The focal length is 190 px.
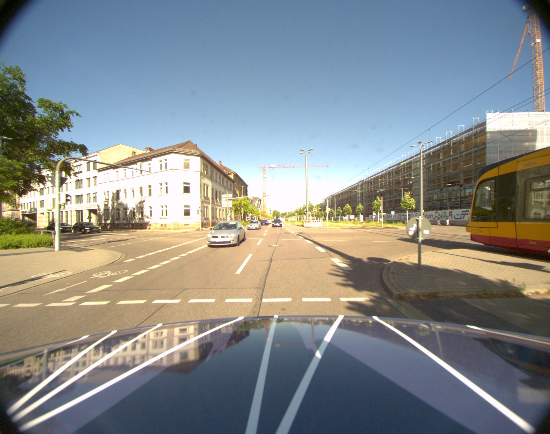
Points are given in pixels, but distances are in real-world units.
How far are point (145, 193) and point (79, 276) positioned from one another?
31.7m

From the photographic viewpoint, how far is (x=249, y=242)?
13.2 m

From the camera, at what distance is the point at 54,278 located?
242 inches

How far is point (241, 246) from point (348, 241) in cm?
688

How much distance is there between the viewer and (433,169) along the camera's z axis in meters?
55.7

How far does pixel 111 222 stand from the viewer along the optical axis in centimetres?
3795

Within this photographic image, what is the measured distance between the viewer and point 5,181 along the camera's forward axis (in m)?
12.9

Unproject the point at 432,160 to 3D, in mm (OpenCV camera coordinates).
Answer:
(45183, -16904, 55613)

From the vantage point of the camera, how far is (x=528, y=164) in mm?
5695

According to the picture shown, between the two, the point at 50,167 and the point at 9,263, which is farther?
the point at 50,167

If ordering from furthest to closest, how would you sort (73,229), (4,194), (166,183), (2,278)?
(166,183) > (73,229) > (4,194) > (2,278)

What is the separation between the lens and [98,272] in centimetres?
670

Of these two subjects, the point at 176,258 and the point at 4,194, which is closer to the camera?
the point at 176,258

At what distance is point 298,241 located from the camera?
43.8 feet

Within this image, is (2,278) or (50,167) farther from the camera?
(50,167)

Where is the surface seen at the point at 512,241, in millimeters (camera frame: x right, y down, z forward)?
(7472, 717, 6096)

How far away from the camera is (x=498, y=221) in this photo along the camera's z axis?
670 centimetres

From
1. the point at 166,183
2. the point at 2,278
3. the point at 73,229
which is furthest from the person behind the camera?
the point at 166,183

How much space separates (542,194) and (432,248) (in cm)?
448

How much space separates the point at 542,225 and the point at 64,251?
784 inches

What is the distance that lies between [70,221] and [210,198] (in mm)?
39353

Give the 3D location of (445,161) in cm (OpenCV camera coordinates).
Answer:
(4336, -1474, 4941)

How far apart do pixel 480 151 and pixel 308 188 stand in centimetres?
4112
